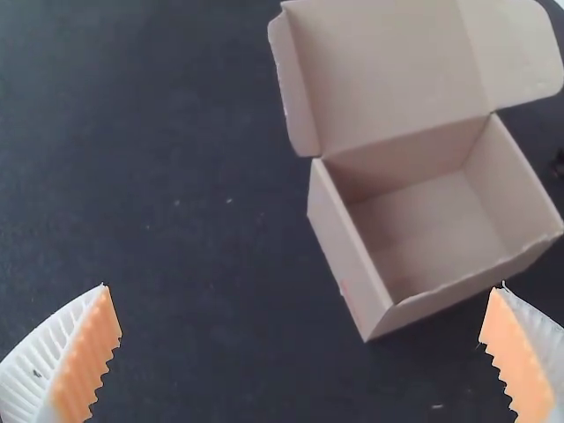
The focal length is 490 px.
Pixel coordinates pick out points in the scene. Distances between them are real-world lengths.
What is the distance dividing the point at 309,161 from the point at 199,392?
24.1 centimetres

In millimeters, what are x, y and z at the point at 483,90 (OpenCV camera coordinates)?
(155, -112, 382)

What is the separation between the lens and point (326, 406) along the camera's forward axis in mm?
357

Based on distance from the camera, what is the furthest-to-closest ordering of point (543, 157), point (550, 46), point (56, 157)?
1. point (543, 157)
2. point (56, 157)
3. point (550, 46)

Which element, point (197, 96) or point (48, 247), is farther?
point (197, 96)

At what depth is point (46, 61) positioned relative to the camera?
0.534 metres

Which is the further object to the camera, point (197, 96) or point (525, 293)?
point (197, 96)

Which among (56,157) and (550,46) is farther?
(56,157)

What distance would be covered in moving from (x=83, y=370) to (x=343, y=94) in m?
0.292

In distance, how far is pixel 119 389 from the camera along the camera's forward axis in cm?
35.0

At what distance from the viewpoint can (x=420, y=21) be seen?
0.358m

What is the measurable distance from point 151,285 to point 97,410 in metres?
0.123

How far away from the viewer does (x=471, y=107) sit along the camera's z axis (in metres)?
0.382

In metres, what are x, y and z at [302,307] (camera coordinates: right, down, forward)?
(-0.001, 0.072, 0.396)

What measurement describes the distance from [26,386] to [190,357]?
0.975 ft

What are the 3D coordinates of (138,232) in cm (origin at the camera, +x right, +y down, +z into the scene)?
(-15.0, 1.1, 42.1)

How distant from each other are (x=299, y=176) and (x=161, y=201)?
0.432ft

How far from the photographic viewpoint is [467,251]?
0.427 m

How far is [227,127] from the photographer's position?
0.485 metres

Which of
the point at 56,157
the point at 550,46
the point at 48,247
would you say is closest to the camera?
the point at 550,46

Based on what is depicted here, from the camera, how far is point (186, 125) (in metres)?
0.483

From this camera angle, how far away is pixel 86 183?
0.443m

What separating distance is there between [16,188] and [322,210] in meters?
0.329
